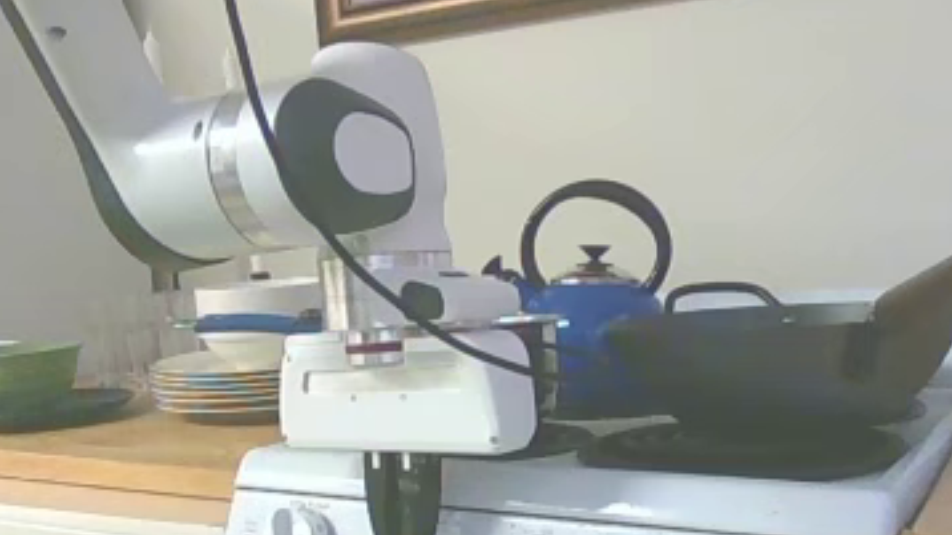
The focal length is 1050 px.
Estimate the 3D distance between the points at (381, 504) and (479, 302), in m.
0.16
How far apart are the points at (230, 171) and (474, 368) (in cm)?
17.2
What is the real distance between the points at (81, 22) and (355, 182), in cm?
16.4
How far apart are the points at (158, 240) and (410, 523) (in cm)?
22.9
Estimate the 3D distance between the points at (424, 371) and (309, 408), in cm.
10.7
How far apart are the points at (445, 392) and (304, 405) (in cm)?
12.9
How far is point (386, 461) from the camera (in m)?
0.68
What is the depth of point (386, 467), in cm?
68.2
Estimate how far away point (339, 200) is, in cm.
56.3
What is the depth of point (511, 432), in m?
0.62
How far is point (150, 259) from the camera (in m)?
0.62
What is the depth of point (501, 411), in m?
0.62
